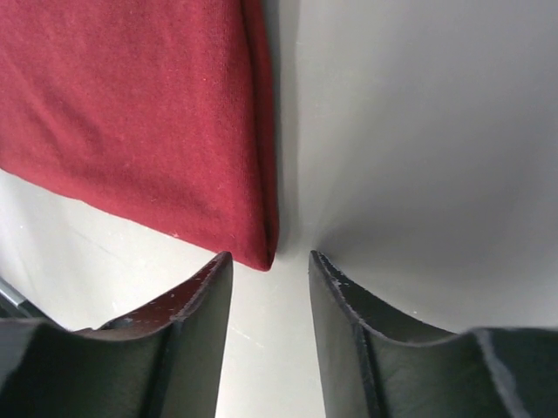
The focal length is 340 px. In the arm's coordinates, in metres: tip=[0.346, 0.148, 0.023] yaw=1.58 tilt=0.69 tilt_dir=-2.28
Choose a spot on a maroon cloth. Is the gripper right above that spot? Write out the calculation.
Maroon cloth: at (136, 102)
Spot straight below the gripper: (278, 251)
Offset right in the picture ≈ -0.070 m
Offset up in the picture ≈ 0.060 m
Picture right, in the arm's axes = (cos(yaw), sin(yaw)) = (cos(1.58), sin(1.58)) = (-0.009, 1.000)
Picture up, in the arm's axes = (-sin(yaw), cos(yaw)) = (-1.000, -0.009)
Move = offset right × picture right + offset up × picture up = -0.070 × (-0.009, 1.000) + 0.060 × (-1.000, -0.009) = (-0.059, -0.071) m
Target = tip + move = (0.346, 0.148) + (-0.059, -0.071) = (0.287, 0.077) m
Length of the move = √((-0.059)² + (-0.071)²) = 0.092 m
Lined up (within 0.02 m)? 0.092 ≥ 0.02, so no
